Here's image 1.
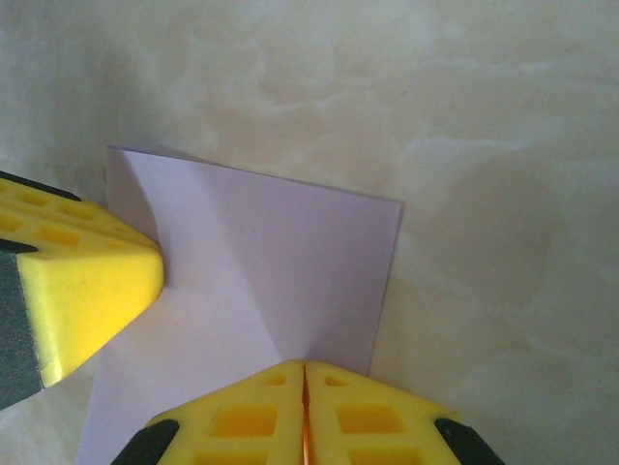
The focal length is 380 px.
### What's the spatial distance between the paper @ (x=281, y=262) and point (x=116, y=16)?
9.9 centimetres.

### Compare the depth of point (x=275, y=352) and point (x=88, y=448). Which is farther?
Point (x=88, y=448).

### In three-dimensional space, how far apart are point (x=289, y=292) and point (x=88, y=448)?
12.9 centimetres.

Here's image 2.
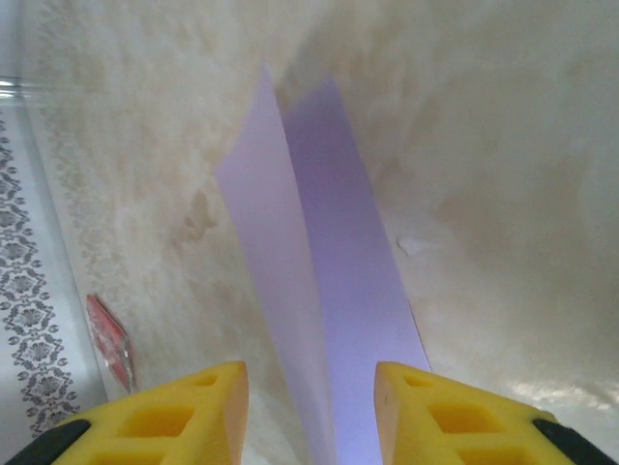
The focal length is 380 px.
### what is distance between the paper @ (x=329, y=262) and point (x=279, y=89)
7.9 centimetres.

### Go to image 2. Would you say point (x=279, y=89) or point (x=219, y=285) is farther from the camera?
Point (x=219, y=285).

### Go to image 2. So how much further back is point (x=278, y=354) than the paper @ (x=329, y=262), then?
4.5 centimetres.

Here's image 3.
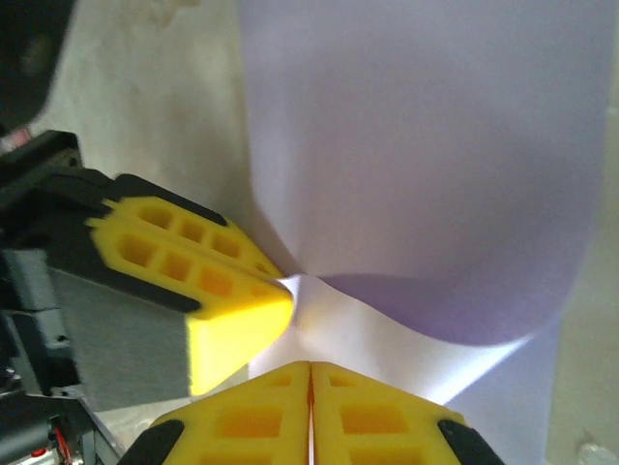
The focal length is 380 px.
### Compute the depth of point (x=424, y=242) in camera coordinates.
9.7 centimetres.

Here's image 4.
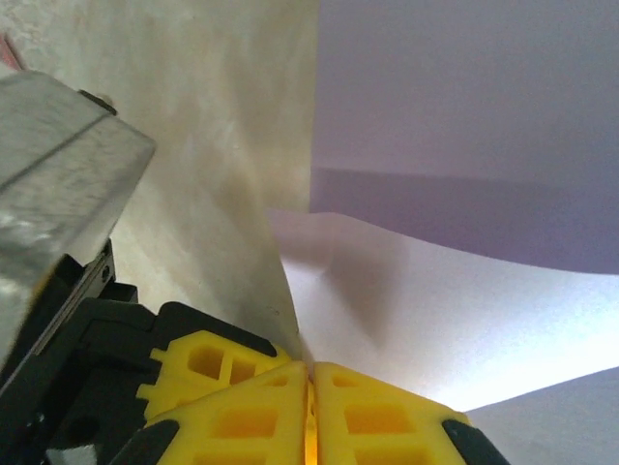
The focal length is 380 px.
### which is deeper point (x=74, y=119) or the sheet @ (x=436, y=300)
The sheet @ (x=436, y=300).

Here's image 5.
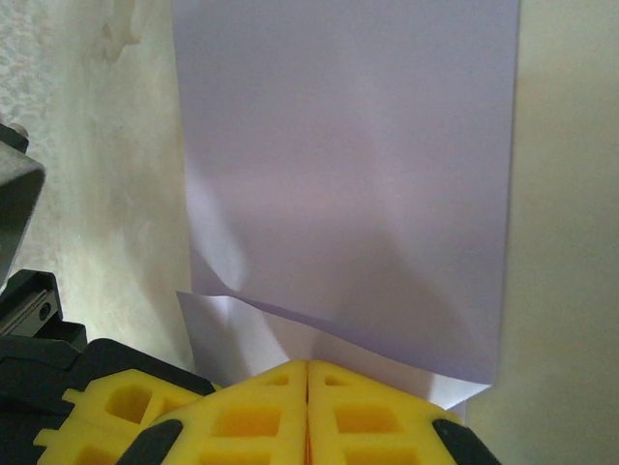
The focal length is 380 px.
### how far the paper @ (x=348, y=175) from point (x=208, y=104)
6.3 centimetres.

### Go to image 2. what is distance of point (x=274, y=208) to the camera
18.8 centimetres.

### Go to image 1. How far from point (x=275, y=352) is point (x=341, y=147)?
5.4 centimetres.

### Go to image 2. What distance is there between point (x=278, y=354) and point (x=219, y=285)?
6.5 centimetres.

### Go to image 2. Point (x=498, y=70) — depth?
10.2 centimetres.

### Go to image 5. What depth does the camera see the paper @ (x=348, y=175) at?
8.6 centimetres.

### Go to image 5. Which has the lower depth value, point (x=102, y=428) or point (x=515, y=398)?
Point (x=515, y=398).

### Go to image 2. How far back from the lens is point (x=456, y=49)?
10.9 centimetres.

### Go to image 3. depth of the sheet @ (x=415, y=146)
9.5 centimetres.

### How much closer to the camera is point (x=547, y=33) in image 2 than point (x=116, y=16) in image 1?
2.9 centimetres.

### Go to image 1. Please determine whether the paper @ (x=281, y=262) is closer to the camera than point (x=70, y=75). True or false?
True.

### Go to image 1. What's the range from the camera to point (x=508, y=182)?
6.5 centimetres.

